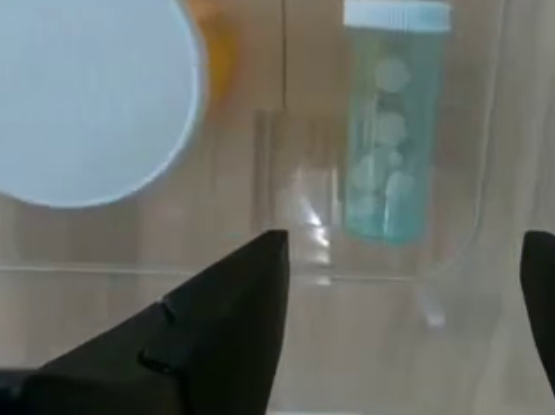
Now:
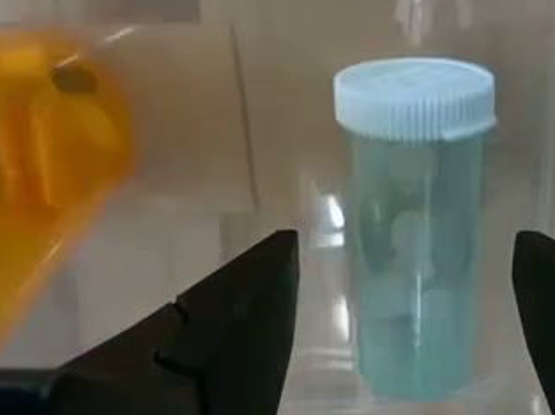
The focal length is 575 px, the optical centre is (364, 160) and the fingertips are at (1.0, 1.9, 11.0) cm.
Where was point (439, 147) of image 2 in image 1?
[410, 36]
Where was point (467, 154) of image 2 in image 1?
[430, 47]
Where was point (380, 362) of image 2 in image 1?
[357, 218]
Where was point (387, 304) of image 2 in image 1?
[366, 177]
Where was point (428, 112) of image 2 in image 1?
[403, 12]
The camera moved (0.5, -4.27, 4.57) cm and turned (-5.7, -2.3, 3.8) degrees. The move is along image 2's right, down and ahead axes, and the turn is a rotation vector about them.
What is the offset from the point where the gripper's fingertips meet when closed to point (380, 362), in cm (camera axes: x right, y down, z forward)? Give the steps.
Same point in image 1: (357, 218)
Lens distortion: small
Corrected for the turn = (357, 218) rotated by (5.7, 2.3, -3.8) degrees = (382, 160)
Shift in y = 160 - 362 = -202 px
Pixels from centre = 160 - 160 = 0 px
Depth = (focal length * move down - pixels from centre * move ahead) / shift = (575 * (-4.27) - 0 * 4.57) / (-202) = (-2455.25 - 0) / (-202) = -2455.25 / (-202) = 12.2 cm
Right of the camera = (x - centre x) * depth / focal length = (380 - 364) * 12.2 / 575 = 0.3 cm
Down from the camera = (y - centre y) * depth / focal length = (362 - 160) * 12.2 / 575 = 4.3 cm
From the fingertips = (right, down, depth) - fingertips = (0.3, 4.3, 12.2) - (1.0, 1.9, 11.0) = (-0.7, 2.4, 1.2) cm
If I closed now, would that point be between the fingertips? no
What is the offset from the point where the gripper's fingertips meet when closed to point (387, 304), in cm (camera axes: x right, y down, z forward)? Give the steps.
Same point in image 1: (366, 177)
Lens distortion: small
Corrected for the turn = (366, 177) rotated by (5.7, 2.3, -3.8) degrees = (388, 119)
Shift in y = 119 - 304 = -185 px
Pixels from centre = 119 - 160 = -41 px
Depth = (focal length * move down - pixels from centre * move ahead) / shift = (575 * (-4.27) - (-41) * 4.57) / (-185) = (-2455.25 - (-187.37)) / (-185) = -2267.88 / (-185) = 12.3 cm
Right of the camera = (x - centre x) * depth / focal length = (387 - 364) * 12.3 / 575 = 0.5 cm
Down from the camera = (y - centre y) * depth / focal length = (304 - 160) * 12.3 / 575 = 3.1 cm
From the fingertips = (right, down, depth) - fingertips = (0.5, 3.1, 12.3) - (1.0, 1.9, 11.0) = (-0.5, 1.2, 1.3) cm
If I closed now, would that point be between the fingertips? maybe
